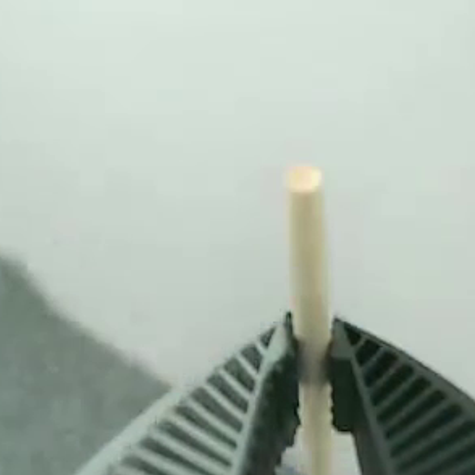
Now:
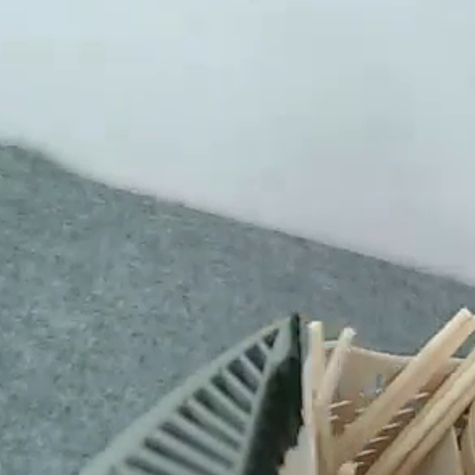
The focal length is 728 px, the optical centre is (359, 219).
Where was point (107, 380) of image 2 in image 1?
out of view
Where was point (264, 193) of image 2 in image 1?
hidden
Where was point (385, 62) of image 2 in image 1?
[385, 288]
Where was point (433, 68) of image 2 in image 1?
[427, 308]
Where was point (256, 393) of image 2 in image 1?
on the gripper
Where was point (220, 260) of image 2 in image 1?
hidden
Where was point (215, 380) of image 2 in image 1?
on the gripper
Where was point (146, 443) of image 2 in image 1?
on the gripper
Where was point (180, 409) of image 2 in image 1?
on the gripper
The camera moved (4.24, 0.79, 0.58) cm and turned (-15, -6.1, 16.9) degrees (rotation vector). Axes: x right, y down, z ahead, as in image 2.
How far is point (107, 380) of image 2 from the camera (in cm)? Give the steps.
Match in image 1: out of view, so can't triangulate
Estimated depth ≈ 40.8 cm
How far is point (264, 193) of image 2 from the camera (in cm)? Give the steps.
Match in image 1: hidden, so can't triangulate
Estimated depth ≈ 51.2 cm
